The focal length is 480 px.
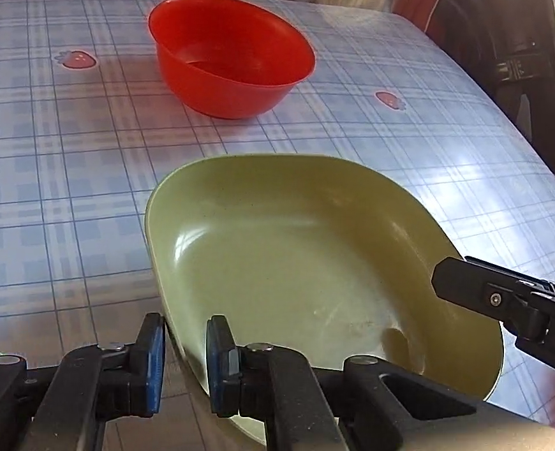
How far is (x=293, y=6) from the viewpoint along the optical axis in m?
0.46

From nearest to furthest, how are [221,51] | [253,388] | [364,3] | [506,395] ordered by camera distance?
[253,388]
[506,395]
[221,51]
[364,3]

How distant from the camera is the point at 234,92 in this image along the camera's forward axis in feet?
0.88

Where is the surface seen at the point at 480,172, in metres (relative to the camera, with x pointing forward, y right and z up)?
(0.380, 0.174, 0.042)

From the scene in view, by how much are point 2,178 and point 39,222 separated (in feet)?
0.12

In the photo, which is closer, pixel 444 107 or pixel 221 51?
pixel 221 51

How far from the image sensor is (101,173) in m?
0.24

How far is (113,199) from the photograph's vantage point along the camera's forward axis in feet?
0.77

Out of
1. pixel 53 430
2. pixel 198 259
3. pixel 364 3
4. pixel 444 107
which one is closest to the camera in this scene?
pixel 53 430

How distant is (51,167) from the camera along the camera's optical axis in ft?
0.76

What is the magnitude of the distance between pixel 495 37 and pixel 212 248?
71.6cm

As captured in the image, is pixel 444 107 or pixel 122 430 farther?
pixel 444 107

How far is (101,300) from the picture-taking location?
0.20 meters

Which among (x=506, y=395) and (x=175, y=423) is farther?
(x=506, y=395)

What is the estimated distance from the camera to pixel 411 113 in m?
0.39

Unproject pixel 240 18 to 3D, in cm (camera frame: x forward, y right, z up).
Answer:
(31.9, -2.2, 14.8)

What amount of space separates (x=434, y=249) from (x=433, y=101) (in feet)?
0.83

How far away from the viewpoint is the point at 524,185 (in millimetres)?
399

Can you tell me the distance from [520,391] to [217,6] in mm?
325

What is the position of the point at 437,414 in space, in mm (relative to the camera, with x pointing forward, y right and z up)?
(80, 31, -34)

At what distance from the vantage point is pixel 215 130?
29.4cm

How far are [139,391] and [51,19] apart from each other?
0.33m

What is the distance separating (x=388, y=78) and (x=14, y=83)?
316mm
